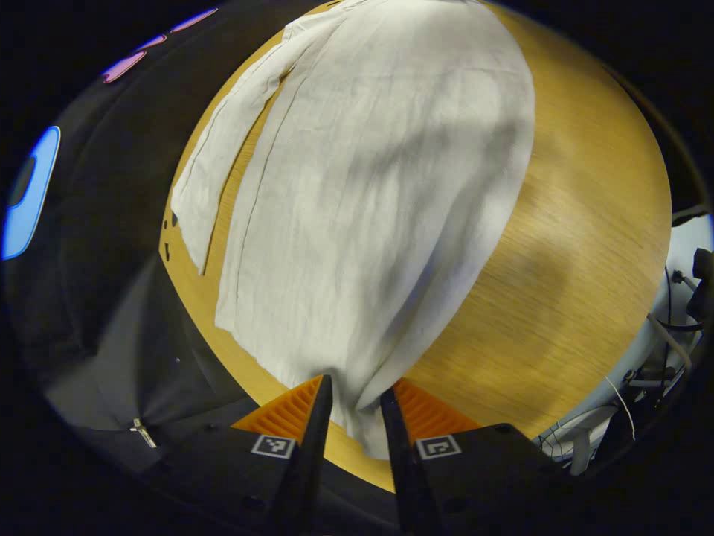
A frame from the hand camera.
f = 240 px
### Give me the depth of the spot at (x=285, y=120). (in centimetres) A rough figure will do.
I'd say 17 centimetres.

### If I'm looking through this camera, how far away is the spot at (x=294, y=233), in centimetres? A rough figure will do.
Roughly 16 centimetres.

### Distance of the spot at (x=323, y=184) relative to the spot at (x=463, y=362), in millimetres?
About 148 millimetres, straight-line.

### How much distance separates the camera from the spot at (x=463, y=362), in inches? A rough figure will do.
Roughly 4 inches.

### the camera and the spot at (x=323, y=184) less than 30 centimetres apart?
yes

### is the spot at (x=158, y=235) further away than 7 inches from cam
yes

